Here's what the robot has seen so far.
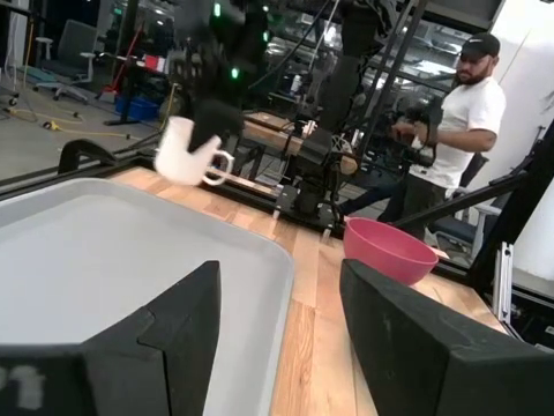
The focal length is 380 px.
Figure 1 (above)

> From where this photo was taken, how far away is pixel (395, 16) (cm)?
62.7 cm
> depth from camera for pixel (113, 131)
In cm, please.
360.3 cm
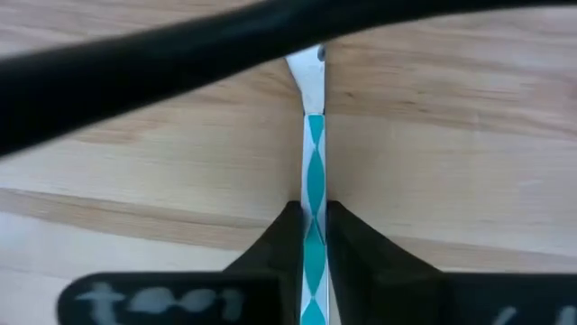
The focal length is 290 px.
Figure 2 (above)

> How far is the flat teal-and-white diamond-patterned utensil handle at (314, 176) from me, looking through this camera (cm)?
11.3 cm
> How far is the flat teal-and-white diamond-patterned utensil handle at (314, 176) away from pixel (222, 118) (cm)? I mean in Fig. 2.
4.2 cm
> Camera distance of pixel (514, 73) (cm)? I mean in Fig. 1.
341.6 cm
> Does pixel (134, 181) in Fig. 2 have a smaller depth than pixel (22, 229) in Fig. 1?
yes
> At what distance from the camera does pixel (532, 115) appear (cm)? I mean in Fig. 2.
10.0 cm
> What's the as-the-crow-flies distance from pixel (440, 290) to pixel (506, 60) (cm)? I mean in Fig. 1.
352.8 cm
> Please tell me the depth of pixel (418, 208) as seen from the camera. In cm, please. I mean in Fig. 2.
12.0 cm
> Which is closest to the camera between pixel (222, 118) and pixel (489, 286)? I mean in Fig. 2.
pixel (489, 286)
